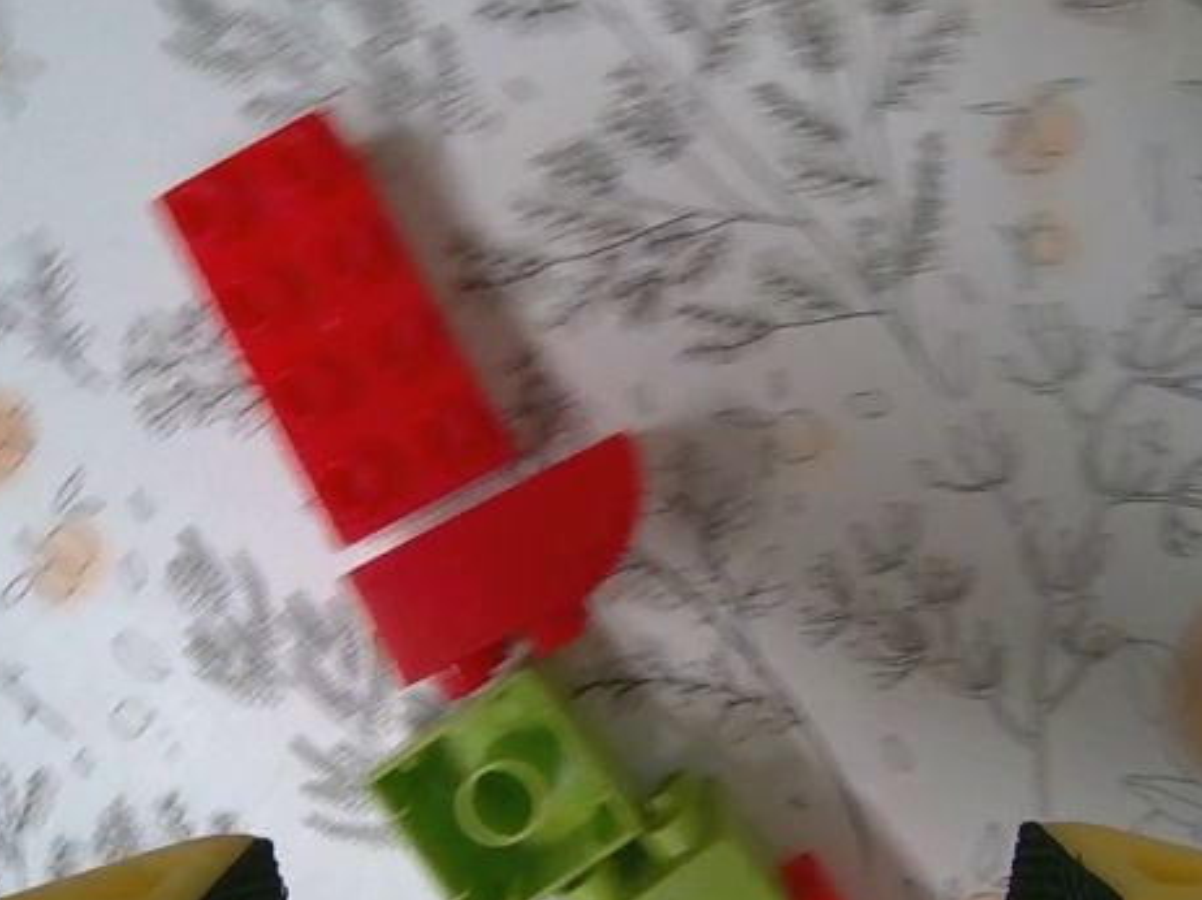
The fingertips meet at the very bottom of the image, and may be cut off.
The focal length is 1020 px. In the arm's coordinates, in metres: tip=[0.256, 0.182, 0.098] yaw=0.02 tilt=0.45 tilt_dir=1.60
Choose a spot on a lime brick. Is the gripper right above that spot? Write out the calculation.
Lime brick: pixel (498, 797)
Where the gripper would land: (643, 698)
Offset right in the picture ≈ -0.024 m
Offset up in the picture ≈ -0.013 m
Picture right, in the arm's axes = (cos(yaw), sin(yaw)) = (cos(0.02), sin(0.02)) = (1.000, 0.020)
Picture up, in the arm's axes = (-sin(yaw), cos(yaw)) = (-0.020, 1.000)
Move = offset right × picture right + offset up × picture up = -0.024 × (1.000, 0.020) + (-0.013) × (-0.020, 1.000) = (-0.024, -0.013) m
Target = tip + move = (0.256, 0.182) + (-0.024, -0.013) = (0.232, 0.169) m
Length of the move = √((-0.024)² + (-0.013)²) = 0.027 m
Lined up (within 0.02 m)? 0.027 ≥ 0.02, so no
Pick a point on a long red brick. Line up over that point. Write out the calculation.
Long red brick: pixel (329, 323)
Where the gripper would land: (643, 698)
Offset right in the picture ≈ -0.049 m
Offset up in the picture ≈ 0.063 m
Picture right, in the arm's axes = (cos(yaw), sin(yaw)) = (cos(0.02), sin(0.02)) = (1.000, 0.020)
Picture up, in the arm's axes = (-sin(yaw), cos(yaw)) = (-0.020, 1.000)
Move = offset right × picture right + offset up × picture up = -0.049 × (1.000, 0.020) + 0.063 × (-0.020, 1.000) = (-0.050, 0.062) m
Target = tip + move = (0.256, 0.182) + (-0.050, 0.062) = (0.206, 0.244) m
Length of the move = √((-0.050)² + 0.062²) = 0.080 m
Lined up before the move (within 0.02 m)? 0.080 ≥ 0.02, so no
